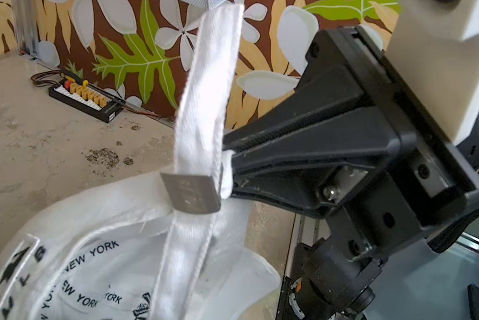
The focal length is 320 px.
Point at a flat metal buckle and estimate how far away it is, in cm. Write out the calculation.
Pixel: (191, 192)
Edge pixels: (166, 192), (218, 196)
Apparent size = sqrt((218 - 166)^2 + (196 - 192)^2) = 52 px
True size ≈ 1.9 cm
Distance = focal length * true size / apparent size = 320 * 1.9 / 52 = 11.7 cm
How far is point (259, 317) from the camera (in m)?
0.46
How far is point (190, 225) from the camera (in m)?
0.12
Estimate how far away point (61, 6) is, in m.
0.72
